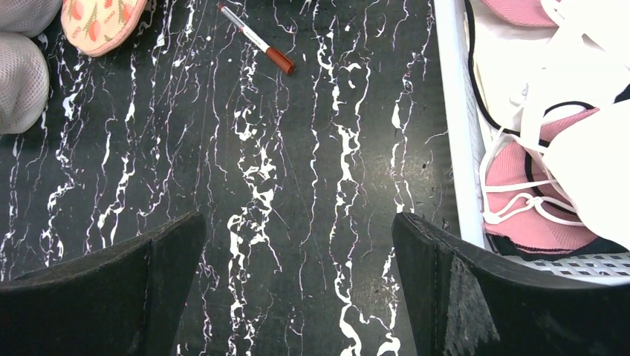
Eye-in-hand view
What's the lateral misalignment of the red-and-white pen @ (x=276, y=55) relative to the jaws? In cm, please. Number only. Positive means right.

-3.3

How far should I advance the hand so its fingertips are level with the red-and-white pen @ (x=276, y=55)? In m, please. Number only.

0.278

